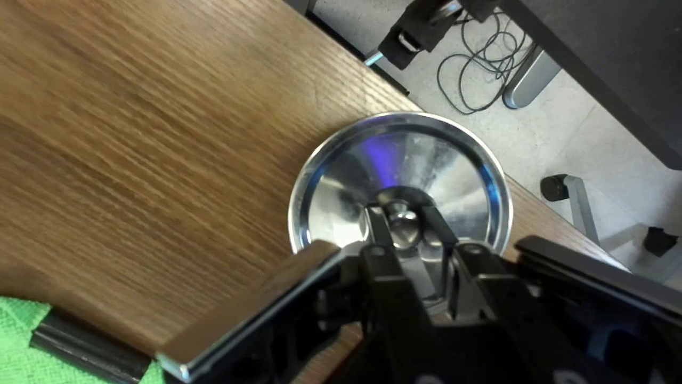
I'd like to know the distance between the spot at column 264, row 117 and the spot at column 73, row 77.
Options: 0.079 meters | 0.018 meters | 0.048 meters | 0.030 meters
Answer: 0.079 meters
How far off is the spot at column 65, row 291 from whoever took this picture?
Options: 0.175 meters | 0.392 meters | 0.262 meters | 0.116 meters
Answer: 0.175 meters
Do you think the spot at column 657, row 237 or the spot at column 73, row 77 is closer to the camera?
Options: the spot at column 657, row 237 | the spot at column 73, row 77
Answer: the spot at column 73, row 77
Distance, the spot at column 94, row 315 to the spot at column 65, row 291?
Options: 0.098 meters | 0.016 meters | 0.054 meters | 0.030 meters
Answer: 0.016 meters
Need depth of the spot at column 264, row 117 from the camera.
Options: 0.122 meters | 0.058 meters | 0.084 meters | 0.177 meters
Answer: 0.177 meters
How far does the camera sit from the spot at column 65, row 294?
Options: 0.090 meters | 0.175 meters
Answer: 0.175 meters
